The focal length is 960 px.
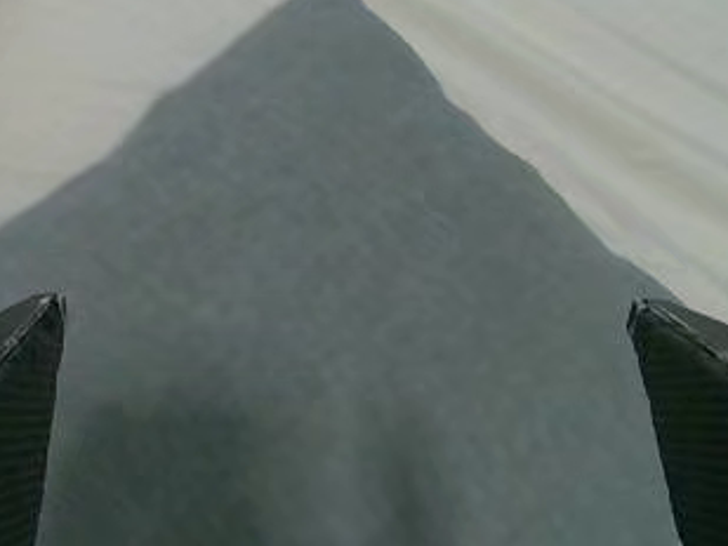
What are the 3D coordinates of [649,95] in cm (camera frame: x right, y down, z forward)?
(14.7, -9.3, 50.7)

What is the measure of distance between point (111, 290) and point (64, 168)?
134 mm

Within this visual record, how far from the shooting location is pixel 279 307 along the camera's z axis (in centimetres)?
28.4

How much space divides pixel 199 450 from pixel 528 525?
0.308ft

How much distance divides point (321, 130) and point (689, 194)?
23.3cm

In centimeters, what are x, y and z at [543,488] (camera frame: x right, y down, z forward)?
(5.0, 6.0, 28.2)

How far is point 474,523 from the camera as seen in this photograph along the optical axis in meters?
0.271

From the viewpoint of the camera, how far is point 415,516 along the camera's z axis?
0.873 ft

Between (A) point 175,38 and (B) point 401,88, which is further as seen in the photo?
(A) point 175,38

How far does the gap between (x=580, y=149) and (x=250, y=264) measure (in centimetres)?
24.6

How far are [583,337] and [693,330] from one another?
0.677 feet

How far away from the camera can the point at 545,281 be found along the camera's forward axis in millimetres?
314

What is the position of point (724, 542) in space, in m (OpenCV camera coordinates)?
(0.034, 0.025, 0.097)

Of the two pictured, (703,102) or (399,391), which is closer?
(399,391)

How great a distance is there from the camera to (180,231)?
0.298 meters

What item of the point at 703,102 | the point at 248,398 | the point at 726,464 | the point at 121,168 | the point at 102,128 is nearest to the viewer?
the point at 726,464

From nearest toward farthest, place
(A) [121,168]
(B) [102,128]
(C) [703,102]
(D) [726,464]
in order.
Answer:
(D) [726,464]
(A) [121,168]
(B) [102,128]
(C) [703,102]

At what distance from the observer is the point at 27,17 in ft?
1.406

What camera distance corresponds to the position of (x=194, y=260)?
29.0 cm

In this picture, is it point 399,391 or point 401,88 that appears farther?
point 401,88

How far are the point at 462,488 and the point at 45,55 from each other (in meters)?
0.277

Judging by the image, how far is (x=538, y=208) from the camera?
33.4 centimetres

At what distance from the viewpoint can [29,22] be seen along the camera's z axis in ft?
1.403
